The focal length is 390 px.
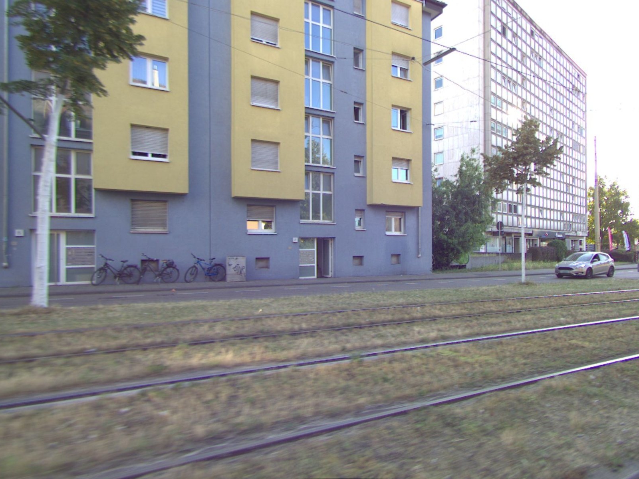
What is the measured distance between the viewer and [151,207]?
16914 mm

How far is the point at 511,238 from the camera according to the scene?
48.5m

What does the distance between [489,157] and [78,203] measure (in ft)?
51.8

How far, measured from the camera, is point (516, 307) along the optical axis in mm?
8459

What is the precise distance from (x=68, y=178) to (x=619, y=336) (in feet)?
57.9

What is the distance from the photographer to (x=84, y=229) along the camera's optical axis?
16.0 meters

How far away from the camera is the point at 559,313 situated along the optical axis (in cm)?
765

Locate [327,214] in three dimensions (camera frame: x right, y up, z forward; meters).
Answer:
(0.44, 1.28, 20.99)

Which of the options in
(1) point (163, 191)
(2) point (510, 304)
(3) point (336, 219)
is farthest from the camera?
(3) point (336, 219)

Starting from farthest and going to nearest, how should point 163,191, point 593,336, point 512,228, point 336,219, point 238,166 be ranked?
point 512,228 → point 336,219 → point 238,166 → point 163,191 → point 593,336

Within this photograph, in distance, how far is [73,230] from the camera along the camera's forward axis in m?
15.8

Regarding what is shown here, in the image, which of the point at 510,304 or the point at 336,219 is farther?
the point at 336,219

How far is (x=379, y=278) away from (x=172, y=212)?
33.2 feet

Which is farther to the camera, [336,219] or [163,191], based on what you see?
[336,219]

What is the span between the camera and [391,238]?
2188 cm

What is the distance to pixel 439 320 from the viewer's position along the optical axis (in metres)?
6.77

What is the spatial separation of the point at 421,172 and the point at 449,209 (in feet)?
11.8

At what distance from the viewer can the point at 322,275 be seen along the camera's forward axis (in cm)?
2125

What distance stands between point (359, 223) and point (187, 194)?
8.82 m

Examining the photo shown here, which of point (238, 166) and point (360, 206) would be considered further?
point (360, 206)

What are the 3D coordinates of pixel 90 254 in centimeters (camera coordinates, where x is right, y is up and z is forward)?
(-892, -55, 1607)

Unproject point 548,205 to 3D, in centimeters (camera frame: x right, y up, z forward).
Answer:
(3380, 484, 5581)

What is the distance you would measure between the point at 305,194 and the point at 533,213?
144ft
